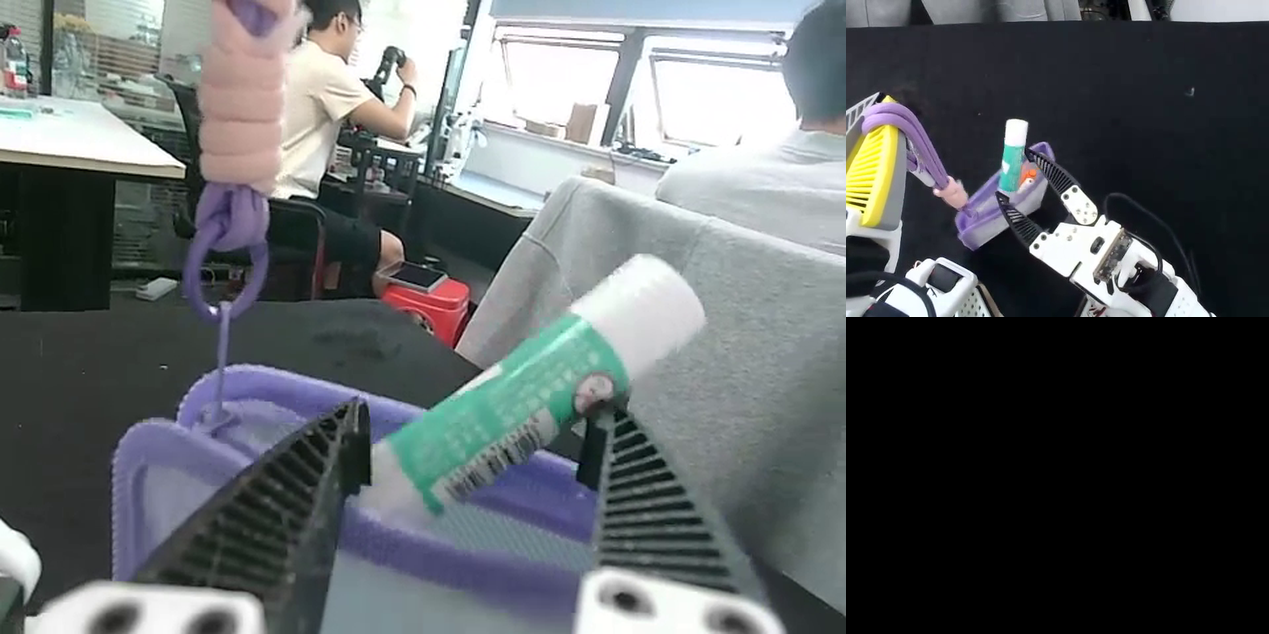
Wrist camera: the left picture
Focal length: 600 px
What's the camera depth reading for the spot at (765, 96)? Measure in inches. 89.2
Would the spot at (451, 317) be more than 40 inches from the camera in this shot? Yep
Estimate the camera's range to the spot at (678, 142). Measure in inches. 100.7
